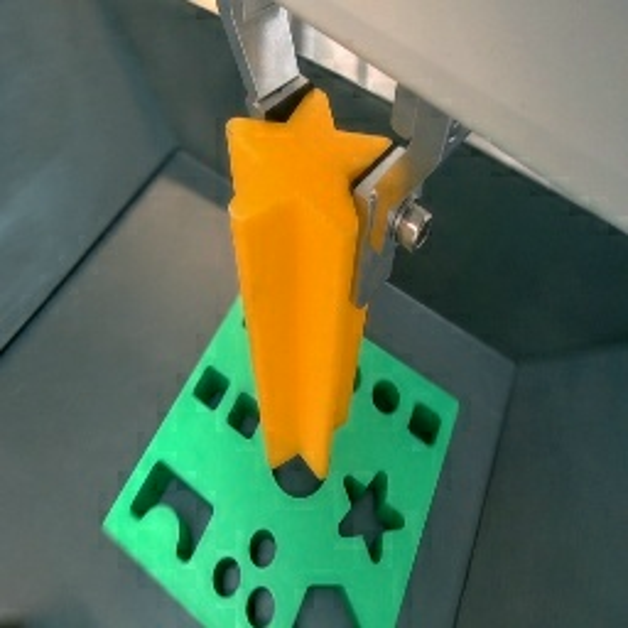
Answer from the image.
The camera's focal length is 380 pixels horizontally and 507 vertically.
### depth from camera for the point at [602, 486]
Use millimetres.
Around 310 millimetres

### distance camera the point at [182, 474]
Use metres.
Around 0.327 metres

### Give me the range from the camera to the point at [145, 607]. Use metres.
Around 0.332 metres

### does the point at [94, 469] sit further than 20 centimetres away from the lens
Yes

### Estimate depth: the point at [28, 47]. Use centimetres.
Around 43.9 centimetres

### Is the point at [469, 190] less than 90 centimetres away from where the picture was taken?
Yes

